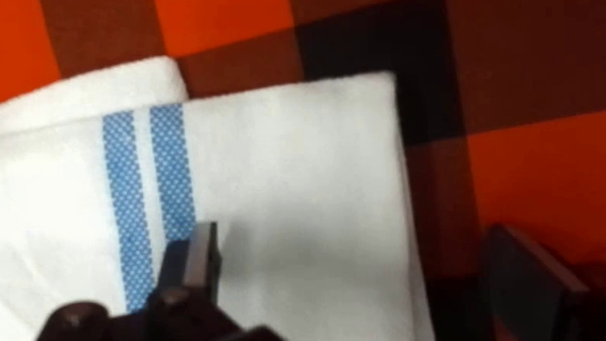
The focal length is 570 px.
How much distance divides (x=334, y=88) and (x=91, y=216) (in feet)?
0.282

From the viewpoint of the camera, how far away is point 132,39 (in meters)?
0.177

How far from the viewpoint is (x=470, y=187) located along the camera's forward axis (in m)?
0.167

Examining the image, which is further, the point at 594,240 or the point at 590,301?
the point at 594,240

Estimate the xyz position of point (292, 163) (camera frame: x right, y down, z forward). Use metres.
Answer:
(-0.003, -0.002, 0.167)

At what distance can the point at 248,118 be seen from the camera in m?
0.167

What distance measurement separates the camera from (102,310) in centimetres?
10.9

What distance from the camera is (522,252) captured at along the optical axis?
0.490ft

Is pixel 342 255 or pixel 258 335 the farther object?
pixel 342 255

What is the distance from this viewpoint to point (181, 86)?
17.5 cm

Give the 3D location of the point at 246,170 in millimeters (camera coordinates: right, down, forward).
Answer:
(-17, 0, 169)

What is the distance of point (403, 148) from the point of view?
0.553 ft

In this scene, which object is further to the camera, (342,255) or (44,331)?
(342,255)

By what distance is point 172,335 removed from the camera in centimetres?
10.5

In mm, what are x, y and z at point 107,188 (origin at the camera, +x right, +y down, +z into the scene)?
(-61, 6, 173)

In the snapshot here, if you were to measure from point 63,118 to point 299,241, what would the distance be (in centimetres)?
8.6

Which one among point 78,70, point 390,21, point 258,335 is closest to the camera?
point 258,335

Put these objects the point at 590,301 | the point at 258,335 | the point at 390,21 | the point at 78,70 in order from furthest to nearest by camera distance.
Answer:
the point at 78,70 → the point at 390,21 → the point at 590,301 → the point at 258,335

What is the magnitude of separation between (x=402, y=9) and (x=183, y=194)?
0.082m

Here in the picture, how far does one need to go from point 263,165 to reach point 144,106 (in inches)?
1.63

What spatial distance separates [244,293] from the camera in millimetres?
176

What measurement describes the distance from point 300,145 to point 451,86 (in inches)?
1.74

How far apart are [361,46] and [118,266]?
101mm
